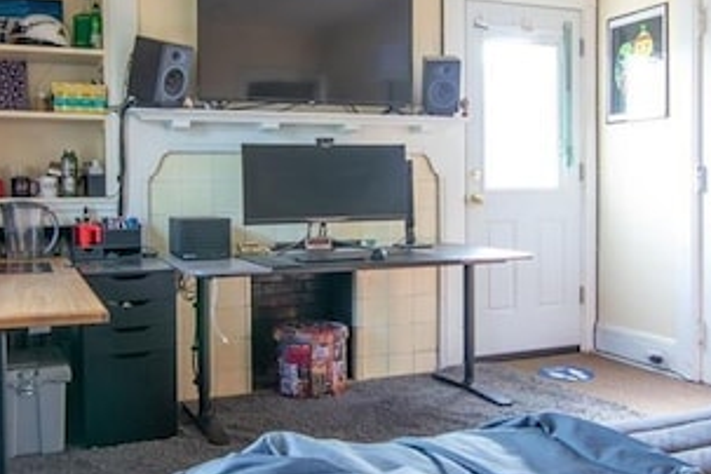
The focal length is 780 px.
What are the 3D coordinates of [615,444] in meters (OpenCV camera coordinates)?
(0.45, 0.36, 1.38)

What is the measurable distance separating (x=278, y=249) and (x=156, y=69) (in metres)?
1.03

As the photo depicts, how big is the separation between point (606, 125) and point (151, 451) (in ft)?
10.4

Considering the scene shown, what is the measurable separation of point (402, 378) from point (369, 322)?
344 mm

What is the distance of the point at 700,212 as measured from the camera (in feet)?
13.2

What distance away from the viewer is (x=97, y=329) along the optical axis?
3171 millimetres

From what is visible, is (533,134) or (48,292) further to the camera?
(533,134)

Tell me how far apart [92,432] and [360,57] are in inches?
85.6

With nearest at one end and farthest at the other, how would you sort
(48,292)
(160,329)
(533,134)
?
(48,292) < (160,329) < (533,134)

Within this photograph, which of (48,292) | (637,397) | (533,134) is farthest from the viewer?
(533,134)

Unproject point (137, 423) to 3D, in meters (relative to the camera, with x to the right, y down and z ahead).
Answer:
(-0.89, 0.76, 3.20)

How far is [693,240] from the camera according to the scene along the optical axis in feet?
13.4

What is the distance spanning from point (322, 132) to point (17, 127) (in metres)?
1.48

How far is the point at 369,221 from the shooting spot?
4.09 m

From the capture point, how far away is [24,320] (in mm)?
1857

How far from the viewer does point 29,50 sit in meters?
3.44

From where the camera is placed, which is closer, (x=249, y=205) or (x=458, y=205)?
(x=249, y=205)

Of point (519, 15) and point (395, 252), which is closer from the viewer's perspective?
point (395, 252)

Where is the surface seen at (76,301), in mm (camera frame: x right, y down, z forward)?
(-750, 172, 2099)

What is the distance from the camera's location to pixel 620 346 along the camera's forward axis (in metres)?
4.62

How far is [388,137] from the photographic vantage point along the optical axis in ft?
13.7

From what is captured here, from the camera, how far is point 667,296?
169 inches

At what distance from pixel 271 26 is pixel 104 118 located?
0.91m
